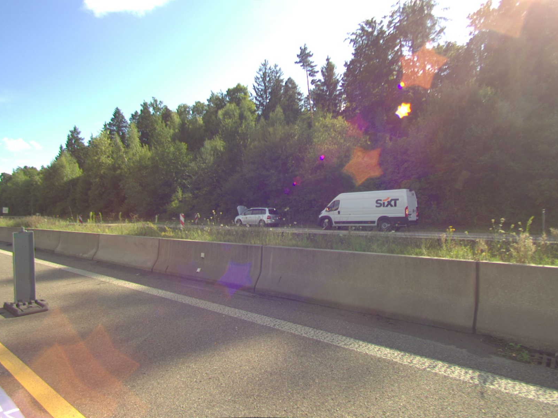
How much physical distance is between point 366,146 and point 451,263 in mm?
26798

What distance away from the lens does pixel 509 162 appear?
22262 mm

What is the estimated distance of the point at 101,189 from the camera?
59.0 meters

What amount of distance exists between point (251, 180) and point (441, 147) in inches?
729

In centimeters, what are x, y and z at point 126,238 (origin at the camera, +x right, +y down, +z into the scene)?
(-435, 83, 970)

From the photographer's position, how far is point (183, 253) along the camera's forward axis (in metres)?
7.97

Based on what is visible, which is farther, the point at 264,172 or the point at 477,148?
the point at 264,172

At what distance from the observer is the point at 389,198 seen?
21196mm

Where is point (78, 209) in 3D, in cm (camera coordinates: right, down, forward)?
(-3972, 19, 6676)

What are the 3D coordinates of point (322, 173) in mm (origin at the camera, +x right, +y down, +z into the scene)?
(3555, -2859, 28795)

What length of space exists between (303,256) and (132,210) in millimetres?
51069

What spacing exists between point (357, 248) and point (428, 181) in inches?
889

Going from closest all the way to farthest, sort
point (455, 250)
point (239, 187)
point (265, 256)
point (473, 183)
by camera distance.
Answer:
point (455, 250)
point (265, 256)
point (473, 183)
point (239, 187)

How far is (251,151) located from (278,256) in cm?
3274

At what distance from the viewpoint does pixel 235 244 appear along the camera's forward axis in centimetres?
693

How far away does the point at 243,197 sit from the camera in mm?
36339

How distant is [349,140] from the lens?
29.7m

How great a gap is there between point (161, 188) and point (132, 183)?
7316 millimetres

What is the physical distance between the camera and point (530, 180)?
22.4 metres

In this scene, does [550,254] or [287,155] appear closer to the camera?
[550,254]

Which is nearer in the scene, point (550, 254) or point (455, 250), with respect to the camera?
point (550, 254)

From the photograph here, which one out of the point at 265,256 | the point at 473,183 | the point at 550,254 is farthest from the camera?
the point at 473,183

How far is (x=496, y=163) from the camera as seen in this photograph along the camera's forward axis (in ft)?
73.9
